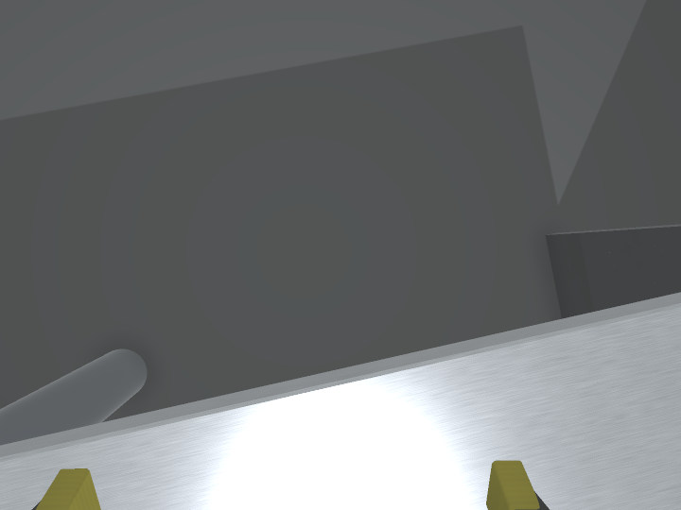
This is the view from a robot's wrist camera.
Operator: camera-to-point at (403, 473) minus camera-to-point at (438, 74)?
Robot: Approximately -68.6 cm.
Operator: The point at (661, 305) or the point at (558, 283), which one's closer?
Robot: The point at (661, 305), I think.
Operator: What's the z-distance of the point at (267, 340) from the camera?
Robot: That's 95.1 cm.
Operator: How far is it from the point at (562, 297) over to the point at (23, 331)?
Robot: Just about 101.0 cm.
